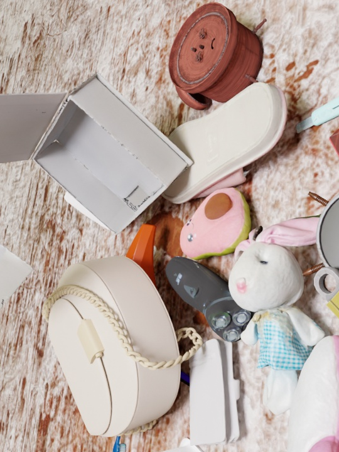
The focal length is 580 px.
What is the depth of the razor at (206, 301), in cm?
68.1
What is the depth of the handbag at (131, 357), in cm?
72.8
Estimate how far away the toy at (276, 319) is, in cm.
57.9
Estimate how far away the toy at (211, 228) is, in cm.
70.7
